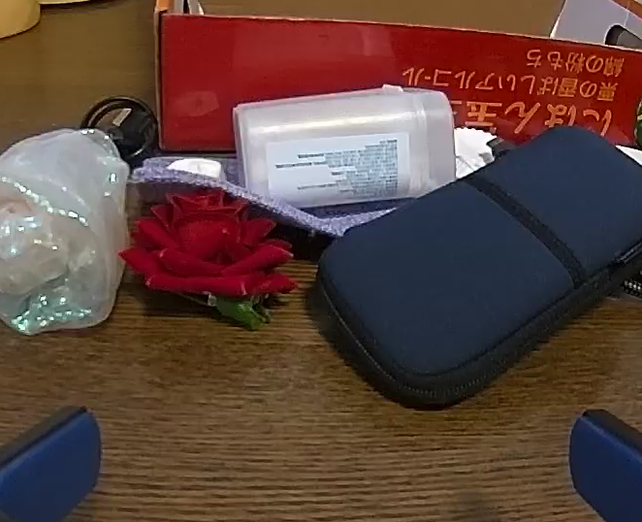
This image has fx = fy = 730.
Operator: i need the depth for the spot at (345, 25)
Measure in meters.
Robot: Approximately 0.322 meters.
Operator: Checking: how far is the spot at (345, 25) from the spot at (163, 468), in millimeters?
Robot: ~217 millimeters
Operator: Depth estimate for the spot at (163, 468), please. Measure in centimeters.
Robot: The spot at (163, 468) sits about 19.8 centimeters away.
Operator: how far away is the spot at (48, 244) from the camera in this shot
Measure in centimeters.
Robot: Estimated at 21.5 centimeters.
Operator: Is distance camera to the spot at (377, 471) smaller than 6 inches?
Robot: no
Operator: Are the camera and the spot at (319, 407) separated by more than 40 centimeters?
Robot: no
